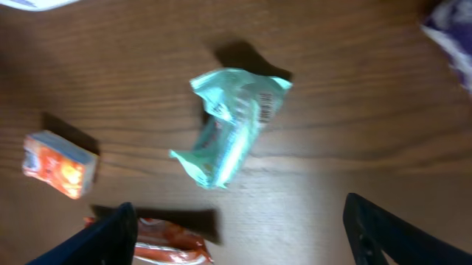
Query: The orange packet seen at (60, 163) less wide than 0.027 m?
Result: No
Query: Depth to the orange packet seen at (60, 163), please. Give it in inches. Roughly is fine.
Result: 10
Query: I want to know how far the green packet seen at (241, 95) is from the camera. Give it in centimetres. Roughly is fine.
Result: 18
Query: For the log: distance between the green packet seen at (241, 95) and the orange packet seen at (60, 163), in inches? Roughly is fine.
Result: 8
